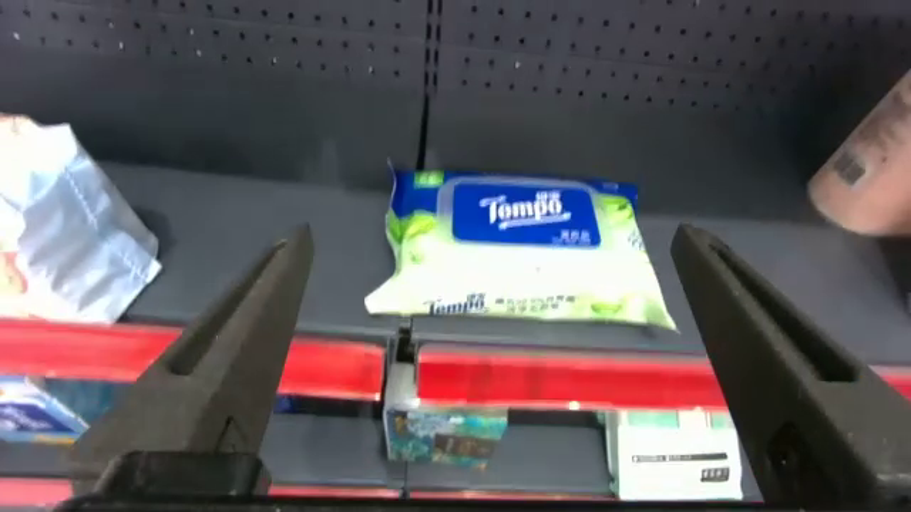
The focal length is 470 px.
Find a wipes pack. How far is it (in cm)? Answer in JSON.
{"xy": [520, 248], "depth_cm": 30.0}
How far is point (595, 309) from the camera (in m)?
0.314
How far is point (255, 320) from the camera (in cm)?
8.8
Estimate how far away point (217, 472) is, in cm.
6.2
